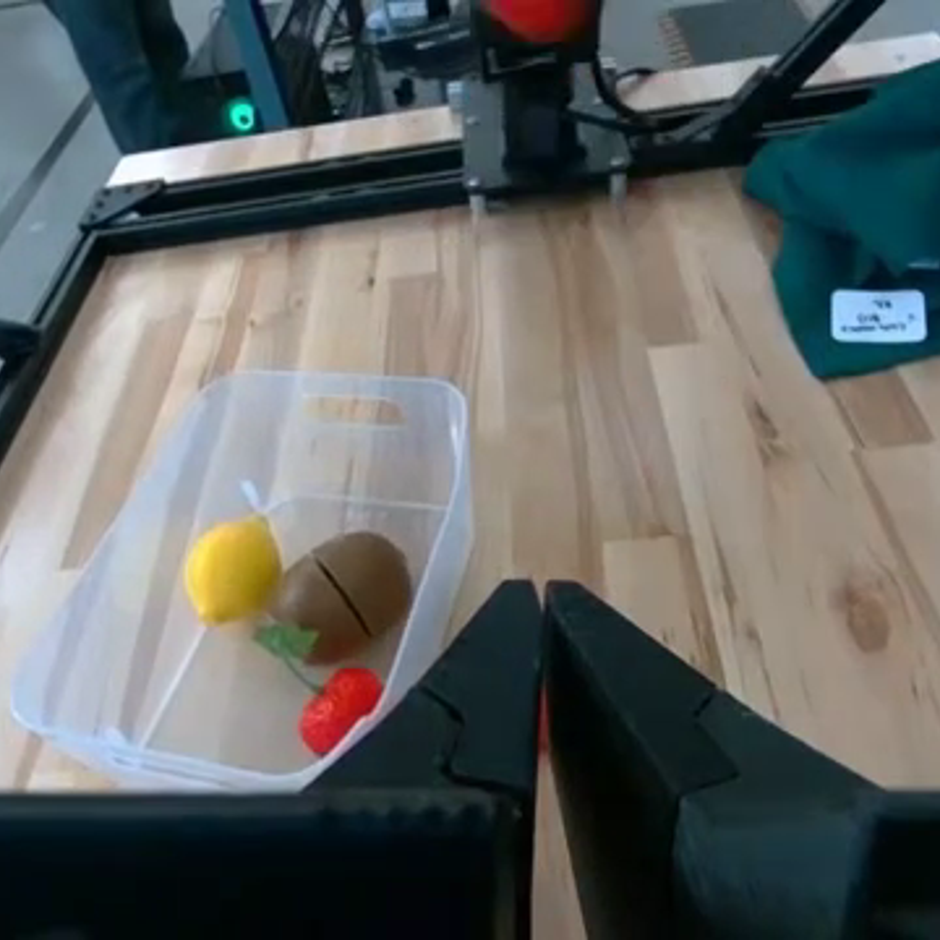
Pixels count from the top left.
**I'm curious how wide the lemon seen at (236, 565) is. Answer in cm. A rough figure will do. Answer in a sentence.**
The estimated width of the lemon seen at (236, 565) is 5cm.

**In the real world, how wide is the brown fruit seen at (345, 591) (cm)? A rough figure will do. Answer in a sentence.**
The width of the brown fruit seen at (345, 591) is 6cm.

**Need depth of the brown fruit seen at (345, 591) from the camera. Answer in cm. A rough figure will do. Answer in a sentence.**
From the viewpoint of this photo, the brown fruit seen at (345, 591) is 40cm away.

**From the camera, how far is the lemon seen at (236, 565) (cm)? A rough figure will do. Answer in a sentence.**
Looking through the camera, the lemon seen at (236, 565) is about 42cm away.

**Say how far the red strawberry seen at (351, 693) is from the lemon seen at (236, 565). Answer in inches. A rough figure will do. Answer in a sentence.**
The straight-line distance between the red strawberry seen at (351, 693) and the lemon seen at (236, 565) is 4in.

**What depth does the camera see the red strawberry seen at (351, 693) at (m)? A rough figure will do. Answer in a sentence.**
The red strawberry seen at (351, 693) is at a depth of 0.38m.

